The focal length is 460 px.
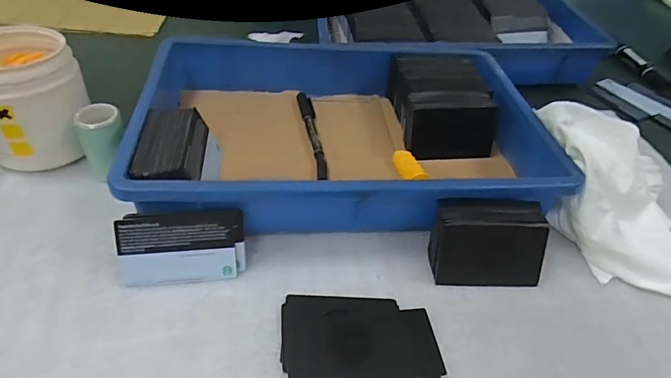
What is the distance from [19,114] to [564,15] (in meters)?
0.665

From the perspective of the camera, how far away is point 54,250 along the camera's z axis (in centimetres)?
36.2

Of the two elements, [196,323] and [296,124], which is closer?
[196,323]

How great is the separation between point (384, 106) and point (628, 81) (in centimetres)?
35.2

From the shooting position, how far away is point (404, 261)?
390mm

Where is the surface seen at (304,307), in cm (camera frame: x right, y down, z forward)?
(-2.3, 8.9, 34.5)

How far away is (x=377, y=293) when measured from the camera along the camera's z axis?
361mm

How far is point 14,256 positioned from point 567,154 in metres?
0.452

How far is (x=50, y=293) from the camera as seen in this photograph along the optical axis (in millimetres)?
339

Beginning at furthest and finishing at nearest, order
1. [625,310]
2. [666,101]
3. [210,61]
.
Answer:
1. [666,101]
2. [210,61]
3. [625,310]

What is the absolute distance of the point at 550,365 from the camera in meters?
0.327

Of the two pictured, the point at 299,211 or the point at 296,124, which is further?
the point at 296,124

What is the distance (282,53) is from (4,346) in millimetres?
377

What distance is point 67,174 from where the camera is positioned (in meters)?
0.428

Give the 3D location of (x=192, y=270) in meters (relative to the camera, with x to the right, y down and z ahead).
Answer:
(-0.111, 0.063, 0.355)

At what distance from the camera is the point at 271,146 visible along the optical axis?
18.03 inches

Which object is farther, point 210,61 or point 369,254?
point 210,61

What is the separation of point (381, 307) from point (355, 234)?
0.080m

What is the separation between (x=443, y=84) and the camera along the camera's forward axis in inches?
18.98

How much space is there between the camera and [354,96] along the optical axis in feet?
1.791

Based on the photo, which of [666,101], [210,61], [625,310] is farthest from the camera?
[666,101]

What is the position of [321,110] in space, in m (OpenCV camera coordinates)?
(-0.015, -0.088, 0.515)

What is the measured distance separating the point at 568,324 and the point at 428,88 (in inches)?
10.07
